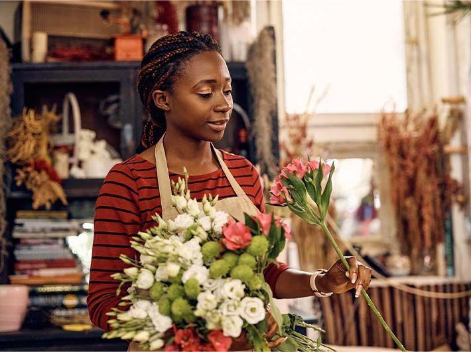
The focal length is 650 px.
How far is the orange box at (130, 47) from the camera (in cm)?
319.5
